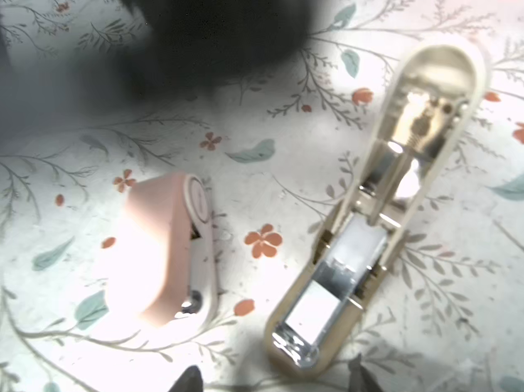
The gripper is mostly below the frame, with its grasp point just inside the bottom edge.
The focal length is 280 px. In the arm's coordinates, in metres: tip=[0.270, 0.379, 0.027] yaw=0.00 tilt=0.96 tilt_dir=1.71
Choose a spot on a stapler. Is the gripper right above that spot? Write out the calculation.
Stapler: pixel (301, 317)
Spot straight below the gripper: (281, 380)
Error right in the picture ≈ 0.010 m
Error up in the picture ≈ 0.019 m
Picture right, in the arm's axes = (cos(yaw), sin(yaw)) = (cos(0.00), sin(0.00)) = (1.000, 0.000)
Picture up, in the arm's axes = (-sin(yaw), cos(yaw)) = (0.000, 1.000)
Move = error right × picture right + error up × picture up = 0.010 × (1.000, 0.000) + 0.019 × (0.000, 1.000) = (0.010, 0.019) m
Target = tip + move = (0.270, 0.379) + (0.010, 0.019) = (0.280, 0.398) m
Distance to move = √(0.010² + 0.019²) = 0.021 m
Lined up (within 0.02 m)? 0.021 ≥ 0.02, so no
